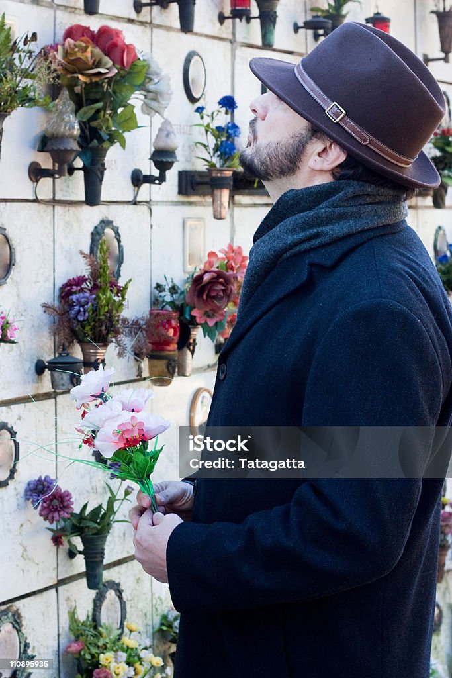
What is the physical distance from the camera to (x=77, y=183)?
3.03 m

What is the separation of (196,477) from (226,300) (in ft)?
4.74

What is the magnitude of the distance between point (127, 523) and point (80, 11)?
1.80 m

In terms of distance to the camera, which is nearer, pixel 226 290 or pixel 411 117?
pixel 411 117

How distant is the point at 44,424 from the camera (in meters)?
2.99

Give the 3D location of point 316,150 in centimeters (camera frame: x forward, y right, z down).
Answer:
(171, 17, -35)

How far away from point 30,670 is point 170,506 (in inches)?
55.4

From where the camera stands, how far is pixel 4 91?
2488 millimetres

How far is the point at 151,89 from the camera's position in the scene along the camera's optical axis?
302 cm

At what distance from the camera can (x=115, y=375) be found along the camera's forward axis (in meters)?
3.27

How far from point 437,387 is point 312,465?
9.6 inches

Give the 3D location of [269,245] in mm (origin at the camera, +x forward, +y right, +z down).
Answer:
(1723, 81, -175)

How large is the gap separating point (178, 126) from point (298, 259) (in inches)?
78.8

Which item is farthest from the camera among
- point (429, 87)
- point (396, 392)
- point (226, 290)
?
point (226, 290)

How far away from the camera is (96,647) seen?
3170 millimetres

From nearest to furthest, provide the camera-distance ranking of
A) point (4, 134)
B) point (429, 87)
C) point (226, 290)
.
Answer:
point (429, 87), point (4, 134), point (226, 290)

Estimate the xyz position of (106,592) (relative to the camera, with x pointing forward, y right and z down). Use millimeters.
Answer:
(3332, -434, 918)

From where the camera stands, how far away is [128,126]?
294cm

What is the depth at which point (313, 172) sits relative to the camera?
1.73 m

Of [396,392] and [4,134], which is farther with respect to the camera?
[4,134]

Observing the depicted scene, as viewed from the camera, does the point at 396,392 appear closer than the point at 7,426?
Yes

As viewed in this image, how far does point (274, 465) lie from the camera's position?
5.46ft

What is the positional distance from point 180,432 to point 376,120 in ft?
7.30
